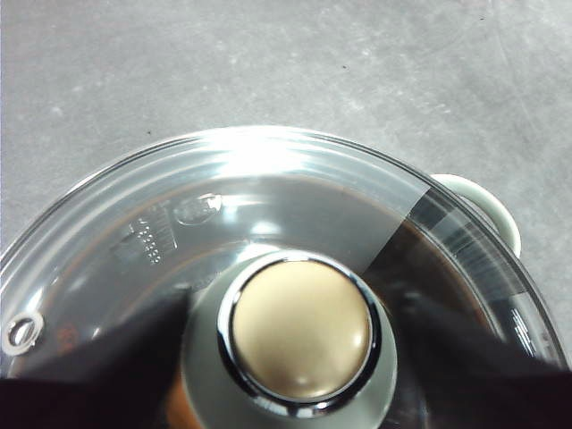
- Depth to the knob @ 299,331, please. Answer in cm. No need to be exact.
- About 11 centimetres from the camera.
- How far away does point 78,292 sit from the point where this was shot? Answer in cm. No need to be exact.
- About 18 centimetres from the camera.
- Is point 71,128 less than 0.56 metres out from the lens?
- yes
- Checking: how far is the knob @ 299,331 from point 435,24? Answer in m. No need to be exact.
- 0.51 metres or so.
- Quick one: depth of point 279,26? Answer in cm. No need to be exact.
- Looks like 48 centimetres.
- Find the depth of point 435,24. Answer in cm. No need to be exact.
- Maybe 51 centimetres.
